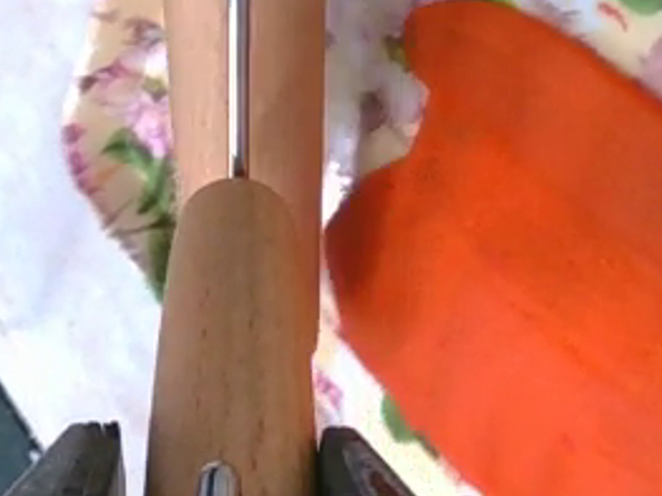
Question: Which of these two is further from the camera: point 205,240, point 33,185?
Answer: Point 33,185.

Question: How much distance separates the camera from point 479,353 in millimeters?
Answer: 230 millimetres.

Question: Depth-wise, which is further back, point 595,361 or point 154,232?
Answer: Point 154,232.

Question: Measure the straight-line distance from point 190,303 to point 205,240. Report lengths in millimeters.
Answer: 13 millimetres.

Question: closer to camera: point 190,303 or point 356,376?
Answer: Point 190,303.

Question: Calculate the distance from point 595,361 to point 154,232. Report lengths in millimeters.
Answer: 136 millimetres.

Question: Now find how far point 356,376 is from point 33,185. Report lengths in millimeters.
Answer: 149 millimetres.

